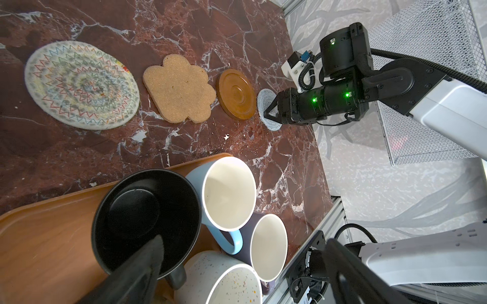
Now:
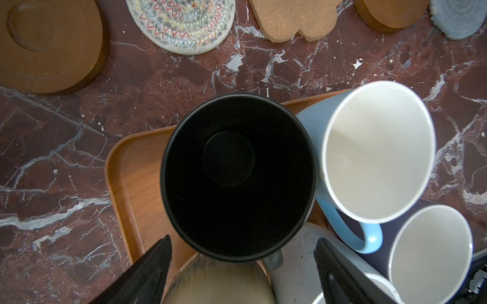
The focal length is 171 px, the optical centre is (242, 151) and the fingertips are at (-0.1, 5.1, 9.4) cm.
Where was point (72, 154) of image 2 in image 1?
out of view
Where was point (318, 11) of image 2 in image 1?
[199, 107]
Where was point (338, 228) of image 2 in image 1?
[222, 243]
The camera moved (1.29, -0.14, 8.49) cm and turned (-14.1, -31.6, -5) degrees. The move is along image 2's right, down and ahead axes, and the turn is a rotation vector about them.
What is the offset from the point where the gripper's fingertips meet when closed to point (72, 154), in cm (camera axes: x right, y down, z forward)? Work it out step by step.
Match in image 1: out of view, so can't triangulate
Estimated depth: about 17.0 cm
Right of the camera = (x - centre x) * depth / focal length = (72 - 242) * 17.0 / 171 = -16.9 cm
Down from the camera = (y - centre y) * depth / focal length = (154 - 151) * 17.0 / 171 = 0.3 cm
Offset = (right, down, depth) - fingertips = (-16.9, 0.3, 17.0) - (-0.1, 5.1, 9.4) = (-16.8, -4.8, 7.6) cm
Between the fingers? no
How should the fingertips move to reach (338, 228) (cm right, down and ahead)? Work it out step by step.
Match in image 1: (222, 243)
Lens distortion: small, but non-square pixels can throw off triangulation
Estimated depth: about 15.2 cm
Right of the camera: about 8.6 cm
Down from the camera: about 6.5 cm
Offset = (right, down, depth) - fingertips = (8.6, 6.5, 15.2) - (-0.1, 5.1, 9.4) = (8.7, 1.4, 5.8) cm
Between the fingers? no
